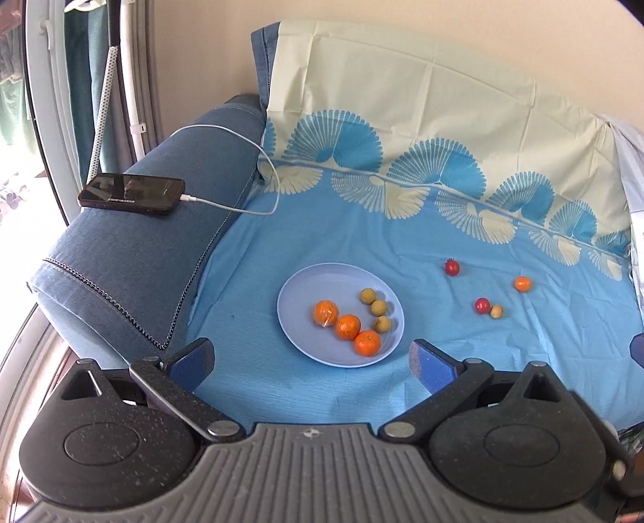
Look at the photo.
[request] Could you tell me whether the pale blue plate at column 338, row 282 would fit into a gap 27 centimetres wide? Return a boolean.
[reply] true
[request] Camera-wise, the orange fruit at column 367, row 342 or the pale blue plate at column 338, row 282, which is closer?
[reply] The orange fruit is in front.
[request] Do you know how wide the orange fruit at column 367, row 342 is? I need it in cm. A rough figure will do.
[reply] Around 4 centimetres, I'd say.
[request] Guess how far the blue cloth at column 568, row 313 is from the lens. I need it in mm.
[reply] It's roughly 504 millimetres from the lens.
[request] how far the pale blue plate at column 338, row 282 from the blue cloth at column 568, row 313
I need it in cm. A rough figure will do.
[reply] It comes to 56 centimetres.
